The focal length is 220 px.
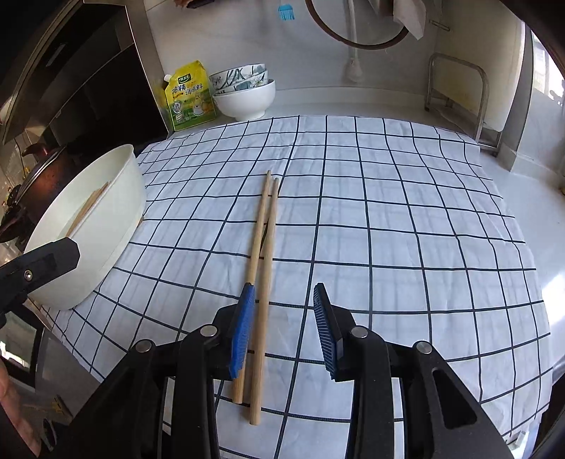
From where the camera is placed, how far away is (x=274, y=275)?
16.9 centimetres

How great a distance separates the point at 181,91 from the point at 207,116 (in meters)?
0.107

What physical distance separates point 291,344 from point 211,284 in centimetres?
8.1

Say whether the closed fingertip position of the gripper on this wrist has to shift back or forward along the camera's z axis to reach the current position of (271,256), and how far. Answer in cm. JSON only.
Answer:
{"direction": "forward", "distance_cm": 4.9}

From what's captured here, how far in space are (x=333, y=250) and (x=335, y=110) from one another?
0.363 metres

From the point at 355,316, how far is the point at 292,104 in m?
0.486

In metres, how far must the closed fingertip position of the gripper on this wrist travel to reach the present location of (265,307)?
0.028

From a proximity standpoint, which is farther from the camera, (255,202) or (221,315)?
(255,202)

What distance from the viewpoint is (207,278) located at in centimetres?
17.4

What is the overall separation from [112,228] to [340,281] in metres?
0.231

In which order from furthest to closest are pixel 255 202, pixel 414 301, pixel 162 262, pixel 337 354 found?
pixel 255 202 > pixel 162 262 > pixel 414 301 > pixel 337 354

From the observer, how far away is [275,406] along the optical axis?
107mm

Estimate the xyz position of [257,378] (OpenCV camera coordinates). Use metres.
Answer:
(-0.017, 0.088, 0.119)

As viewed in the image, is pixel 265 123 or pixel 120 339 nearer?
pixel 120 339

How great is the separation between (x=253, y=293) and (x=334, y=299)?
6.7 cm

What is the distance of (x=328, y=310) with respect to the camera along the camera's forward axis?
91 millimetres

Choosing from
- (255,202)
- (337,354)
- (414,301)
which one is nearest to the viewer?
(337,354)

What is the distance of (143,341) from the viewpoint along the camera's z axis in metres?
0.065

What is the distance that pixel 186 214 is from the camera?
0.764 ft

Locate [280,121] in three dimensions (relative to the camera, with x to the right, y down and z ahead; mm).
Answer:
(-5, -202, 329)

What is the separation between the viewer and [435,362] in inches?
2.12

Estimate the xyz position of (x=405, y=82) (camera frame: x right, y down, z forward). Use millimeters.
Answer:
(289, -377, 352)

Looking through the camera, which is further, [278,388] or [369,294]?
[369,294]

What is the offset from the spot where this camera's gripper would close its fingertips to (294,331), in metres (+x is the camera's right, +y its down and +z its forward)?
(0.006, 0.025, 0.010)

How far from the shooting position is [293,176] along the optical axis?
247 mm

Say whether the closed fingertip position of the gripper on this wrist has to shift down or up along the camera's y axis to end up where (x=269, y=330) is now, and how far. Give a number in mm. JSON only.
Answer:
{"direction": "down", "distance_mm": 25}

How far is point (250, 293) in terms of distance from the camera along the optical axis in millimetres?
106
